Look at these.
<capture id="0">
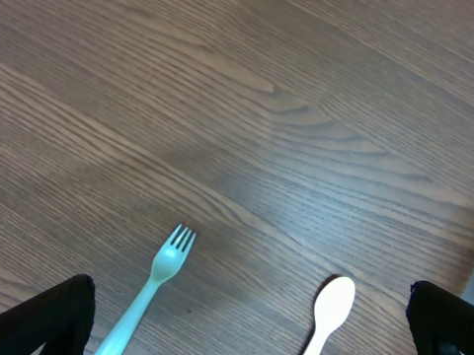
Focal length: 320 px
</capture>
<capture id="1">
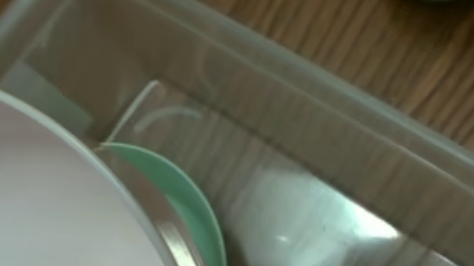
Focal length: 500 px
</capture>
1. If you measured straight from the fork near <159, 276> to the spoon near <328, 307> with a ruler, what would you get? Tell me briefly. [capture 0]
Approximately 0.162 meters.
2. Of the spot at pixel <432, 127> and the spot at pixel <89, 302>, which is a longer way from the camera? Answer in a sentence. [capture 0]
It's the spot at pixel <432, 127>.
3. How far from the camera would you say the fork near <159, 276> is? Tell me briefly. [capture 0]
Looks like 0.300 meters.
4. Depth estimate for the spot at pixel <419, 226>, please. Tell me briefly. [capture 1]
Close to 0.234 meters.
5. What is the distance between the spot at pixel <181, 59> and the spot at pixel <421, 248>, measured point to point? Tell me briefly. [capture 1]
Straight line: 0.142 meters.
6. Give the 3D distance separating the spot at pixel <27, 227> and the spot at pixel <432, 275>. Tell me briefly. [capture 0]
Just about 0.396 meters.
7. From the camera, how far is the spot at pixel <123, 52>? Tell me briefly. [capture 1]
About 0.265 meters from the camera.
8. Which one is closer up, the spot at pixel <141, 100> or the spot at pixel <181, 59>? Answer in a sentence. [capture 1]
That would be the spot at pixel <181, 59>.
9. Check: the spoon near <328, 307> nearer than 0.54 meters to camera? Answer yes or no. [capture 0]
yes
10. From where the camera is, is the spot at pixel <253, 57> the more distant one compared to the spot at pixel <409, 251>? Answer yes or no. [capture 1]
no
